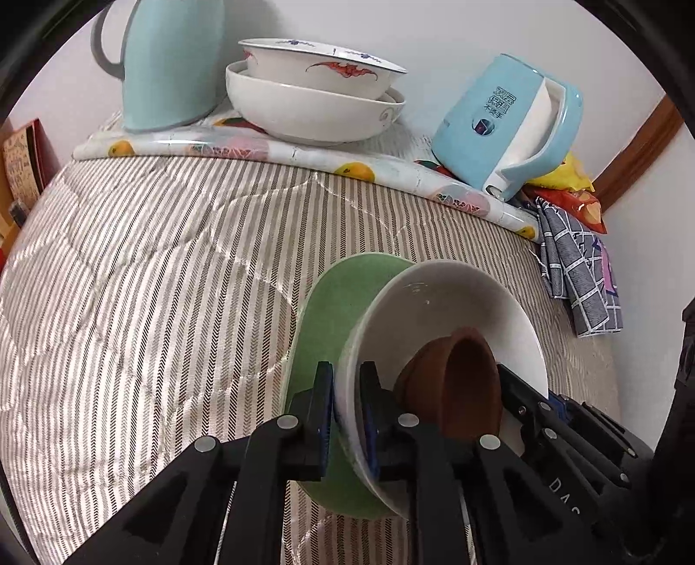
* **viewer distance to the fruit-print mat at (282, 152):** 20.7 cm.
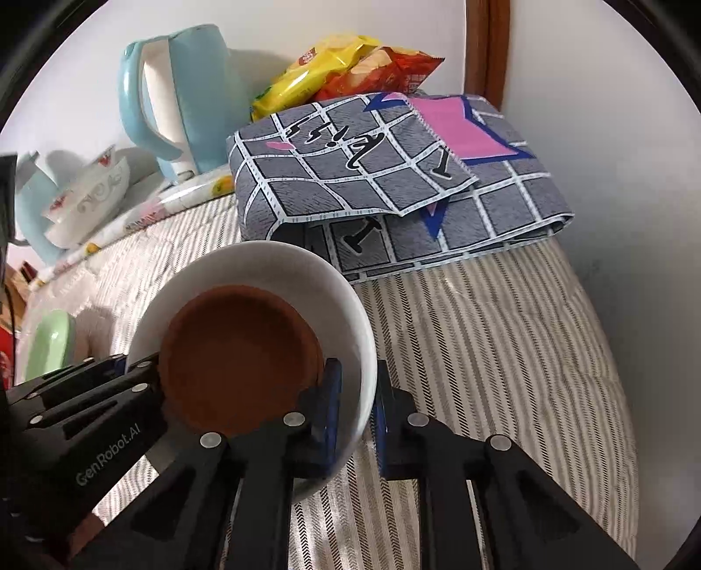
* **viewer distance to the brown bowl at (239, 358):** 11.5 cm.
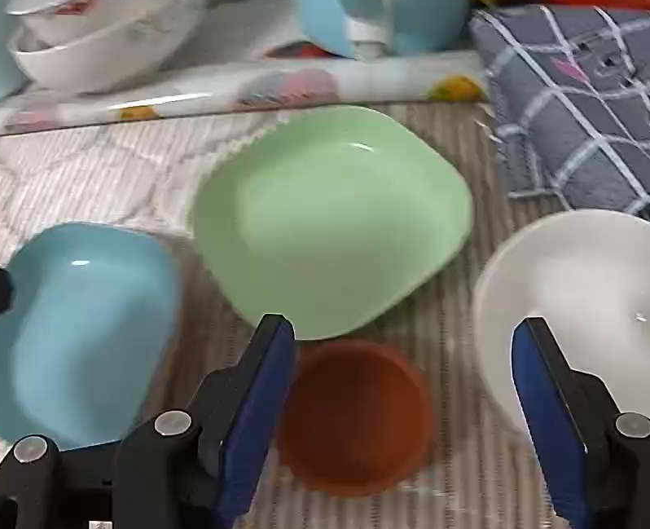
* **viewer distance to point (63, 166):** 37.0 cm.
